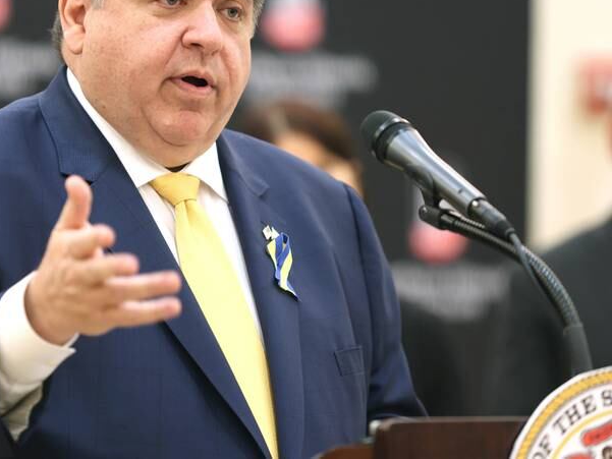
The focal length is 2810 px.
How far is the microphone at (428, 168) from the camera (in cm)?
447.7
